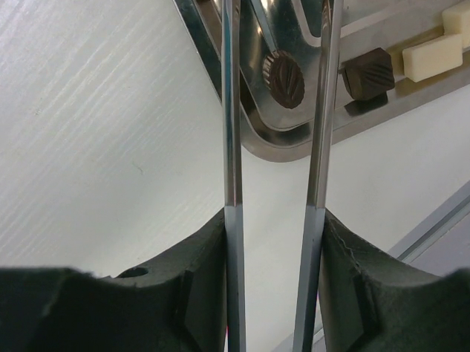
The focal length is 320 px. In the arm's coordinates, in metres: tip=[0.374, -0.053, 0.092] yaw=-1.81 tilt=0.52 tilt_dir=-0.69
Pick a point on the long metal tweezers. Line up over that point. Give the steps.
Long metal tweezers: at (310, 259)
Going straight down, the gripper lands at: (246, 152)
Gap right in the image ≈ 0.003 m
Gap up in the image ≈ 0.003 m
Image right, in the arm's axes = (cos(yaw), sin(yaw)) = (cos(-1.81), sin(-1.81)) = (-0.237, -0.972)
Image up, in the arm's axes = (-sin(yaw), cos(yaw)) = (0.972, -0.237)
Move = gap right × image right + gap up × image up = 0.003 × (-0.237, -0.972) + 0.003 × (0.972, -0.237) = (0.002, -0.004) m
Target = tip + move = (0.374, -0.053) + (0.002, -0.004) = (0.376, -0.057) m
Length of the move = √(0.002² + (-0.004)²) = 0.004 m
Already lined up (within 0.02 m)? 0.004 < 0.02, so yes
